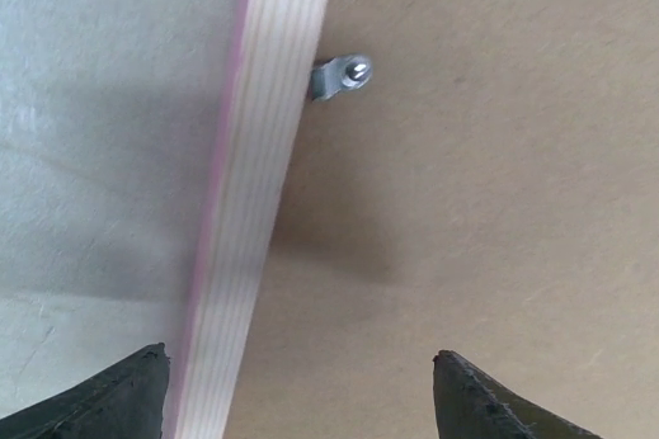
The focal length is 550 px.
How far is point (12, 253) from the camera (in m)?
0.15
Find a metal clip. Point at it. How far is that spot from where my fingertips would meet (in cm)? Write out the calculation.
Where the fingertips would meet: at (292, 357), depth ~ 14.8 cm
Metal clip: at (339, 74), depth ~ 13.7 cm
Ahead = object depth - fingertip depth = 13.7 - 14.8 = -1.1 cm
Right of the fingertips ~ 1.2 cm
Down from the fingertips ~ -7.3 cm
Straight-line distance = sqrt(ahead**2 + right**2 + down**2) = sqrt((-1.1)**2 + 1.2**2 + (-7.3)**2) = 7.5 cm
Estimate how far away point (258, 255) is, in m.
0.16
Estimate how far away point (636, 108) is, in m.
0.16
